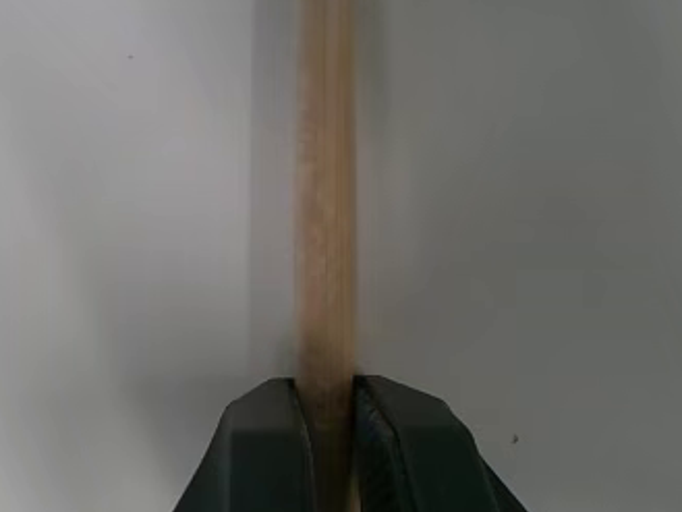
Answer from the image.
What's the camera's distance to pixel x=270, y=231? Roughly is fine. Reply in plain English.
Depth: 11 centimetres.

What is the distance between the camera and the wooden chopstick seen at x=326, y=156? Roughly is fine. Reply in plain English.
Maybe 11 centimetres.

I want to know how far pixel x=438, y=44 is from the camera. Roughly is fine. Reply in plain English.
Approximately 12 centimetres.

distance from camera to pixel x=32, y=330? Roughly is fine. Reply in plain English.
11 centimetres or so.

